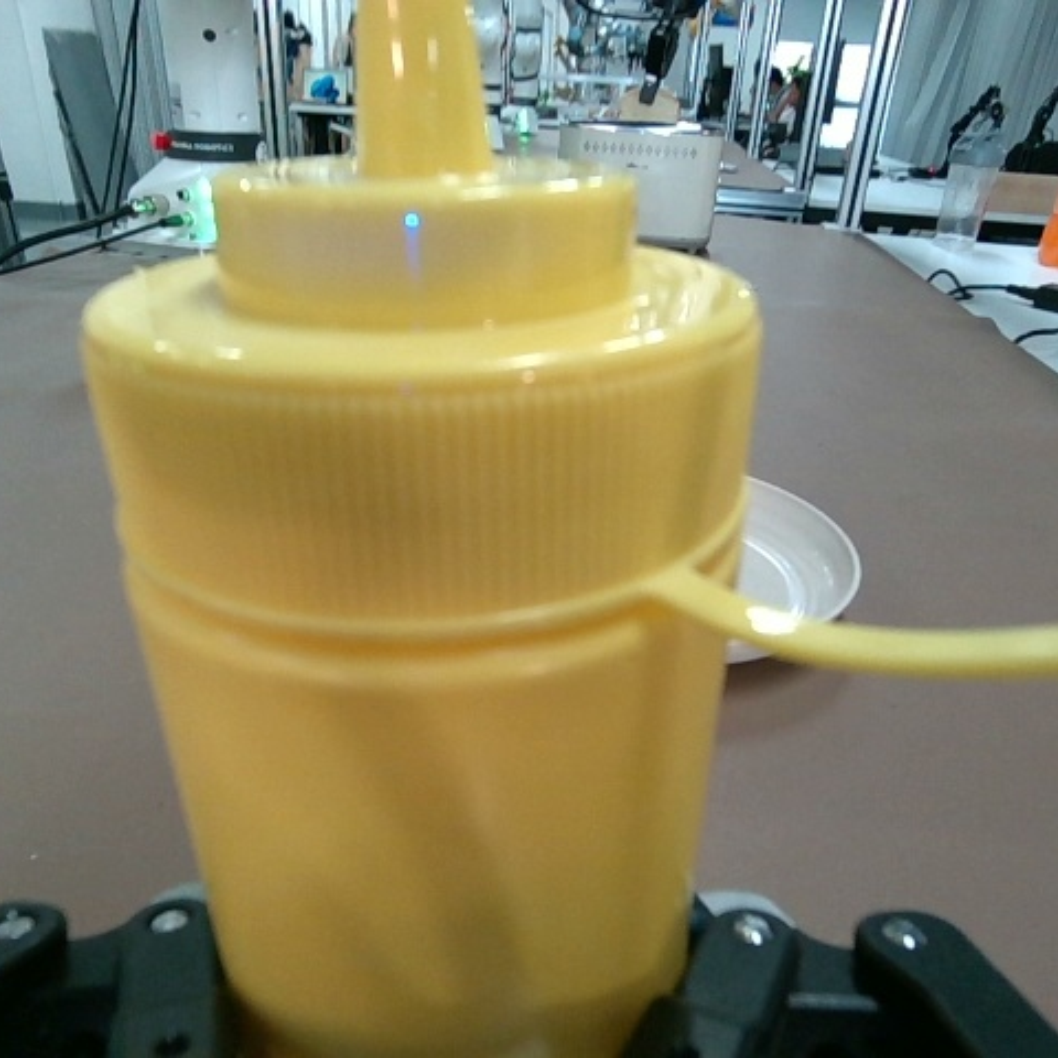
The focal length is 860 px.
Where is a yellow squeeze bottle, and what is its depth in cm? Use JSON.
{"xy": [417, 428], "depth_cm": 6.5}
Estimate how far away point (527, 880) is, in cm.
8.6
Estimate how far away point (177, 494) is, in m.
0.07
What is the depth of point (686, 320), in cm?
7.5
